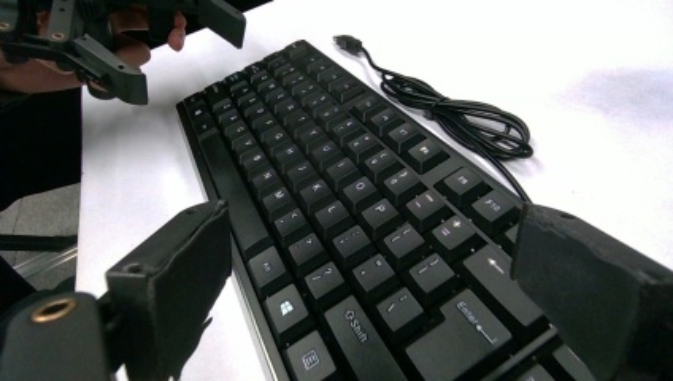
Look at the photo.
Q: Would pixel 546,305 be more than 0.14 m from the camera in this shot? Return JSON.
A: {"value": false}
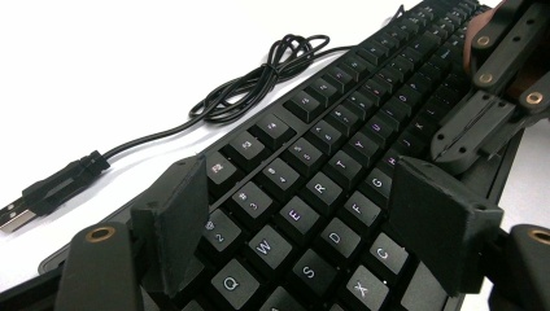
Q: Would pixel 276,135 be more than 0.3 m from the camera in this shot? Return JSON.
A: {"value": false}
